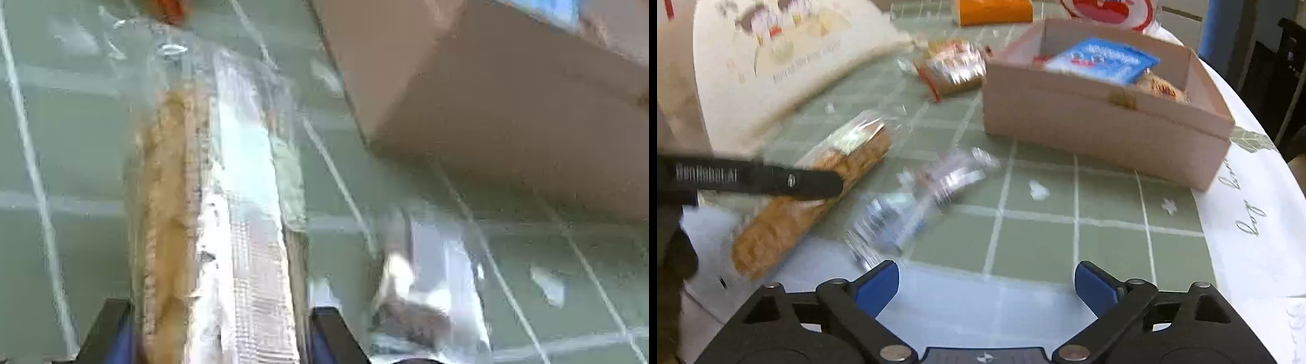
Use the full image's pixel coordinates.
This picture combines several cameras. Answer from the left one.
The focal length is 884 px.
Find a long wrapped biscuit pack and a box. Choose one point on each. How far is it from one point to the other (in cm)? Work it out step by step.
Long wrapped biscuit pack: pixel (219, 277), depth ≈ 13.8 cm
Box: pixel (507, 33), depth ≈ 27.8 cm
Offset across the image ≈ 10.9 cm
Depth offset = 27.8 - 13.8 = 14.0 cm
Distance = sqrt(offset across the image^2 + depth offset^2) = sqrt(10.9^2 + 14.0^2) = 17.7 cm
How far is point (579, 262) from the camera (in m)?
0.305
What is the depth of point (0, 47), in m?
0.252
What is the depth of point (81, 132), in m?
0.241
